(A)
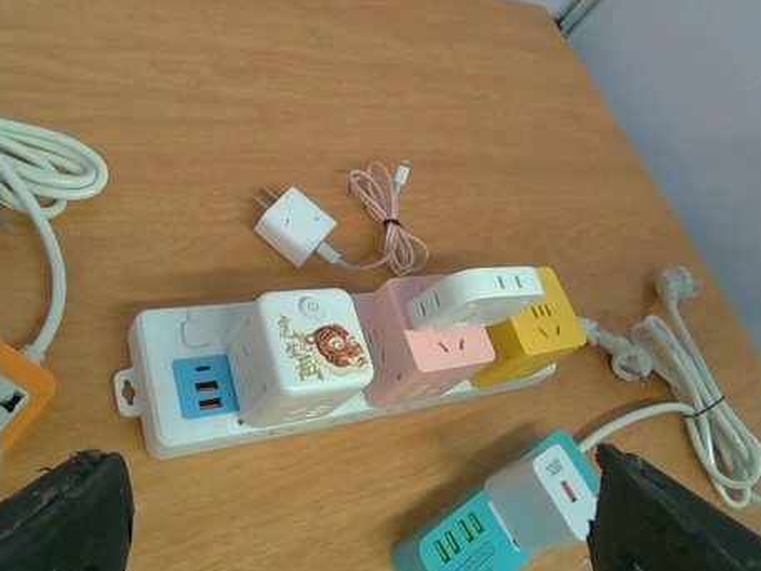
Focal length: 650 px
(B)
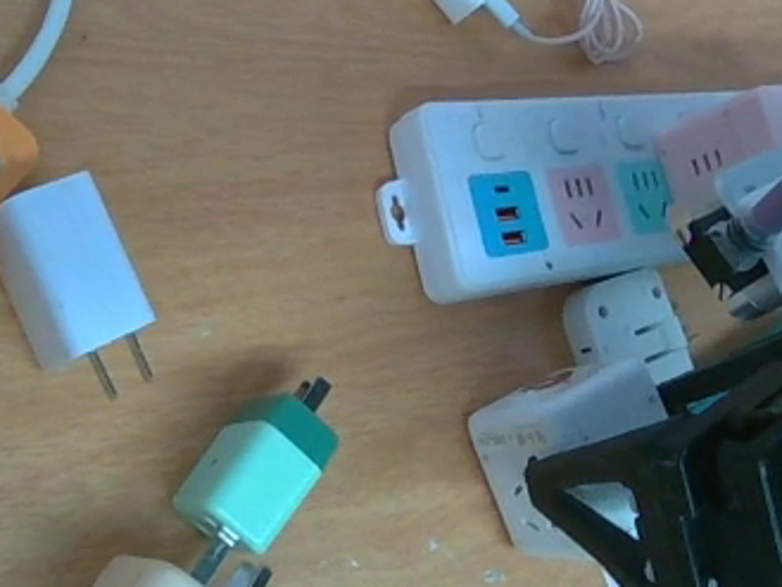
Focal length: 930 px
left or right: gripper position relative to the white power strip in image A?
Right
